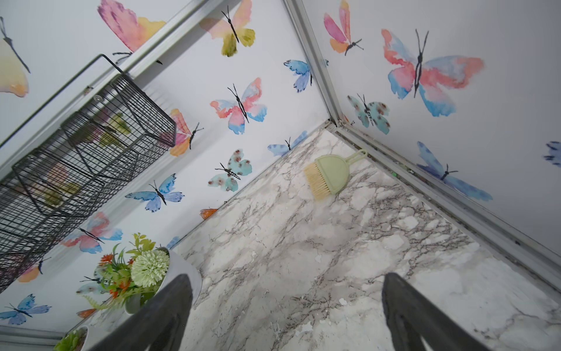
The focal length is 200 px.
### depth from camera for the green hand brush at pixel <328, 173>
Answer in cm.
48.7 cm.

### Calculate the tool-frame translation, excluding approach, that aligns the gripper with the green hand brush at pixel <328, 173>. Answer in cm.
Right 11.1 cm / down 12.8 cm.

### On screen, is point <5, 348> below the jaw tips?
Yes.

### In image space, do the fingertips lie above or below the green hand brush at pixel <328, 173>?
Below.

